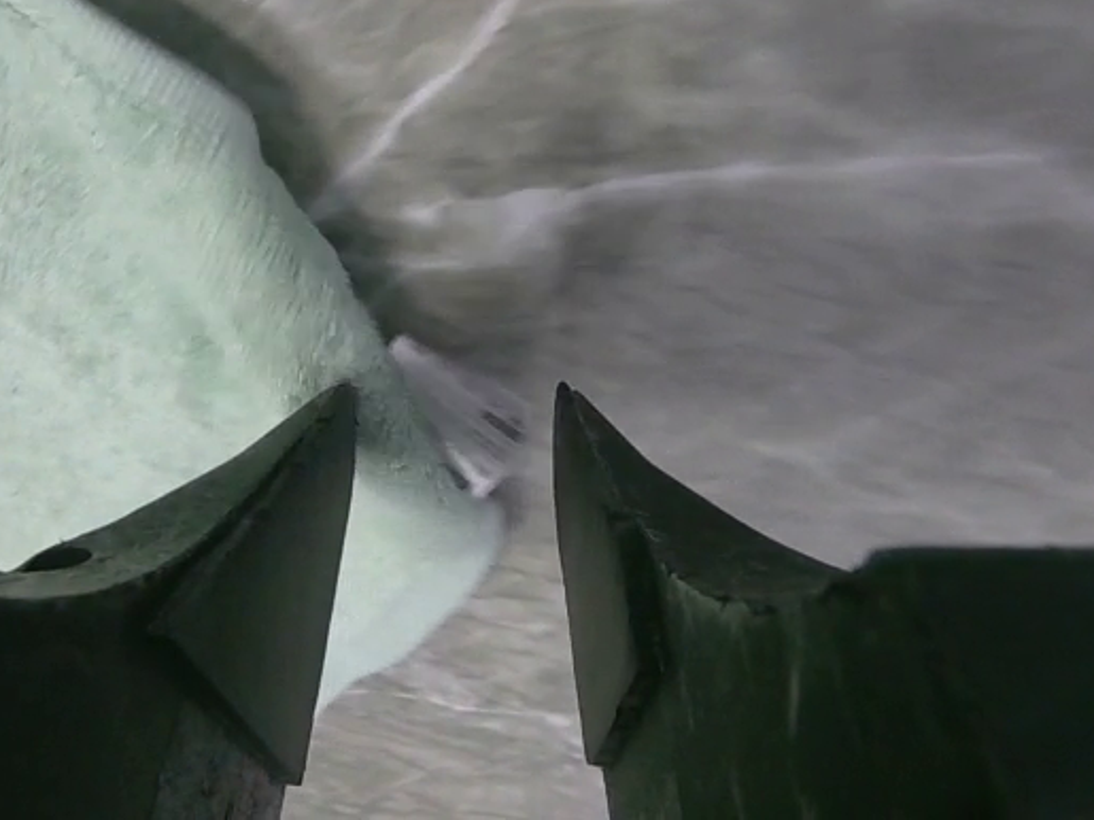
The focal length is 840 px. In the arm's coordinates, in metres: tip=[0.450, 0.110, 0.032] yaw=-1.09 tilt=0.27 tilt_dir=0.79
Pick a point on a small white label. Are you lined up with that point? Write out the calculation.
Small white label: at (459, 417)
Spot straight below the gripper: (460, 354)
Error right in the image: about 0.000 m
Error up in the image: about -0.018 m
Image right, in the arm's axes = (cos(yaw), sin(yaw)) = (cos(-1.09), sin(-1.09)) = (0.462, -0.887)
Image up, in the arm's axes = (-sin(yaw), cos(yaw)) = (0.887, 0.462)
Move = error right * image right + error up * image up = 0.000 * (0.462, -0.887) + (-0.018) * (0.887, 0.462) = (-0.016, -0.008) m
Goal = tip + move = (0.450, 0.110) + (-0.016, -0.008) = (0.434, 0.102) m
Distance to move = sqrt((-0.016)^2 + (-0.008)^2) = 0.018 m
Lined up (within 0.02 m)? 0.018 < 0.02, so yes
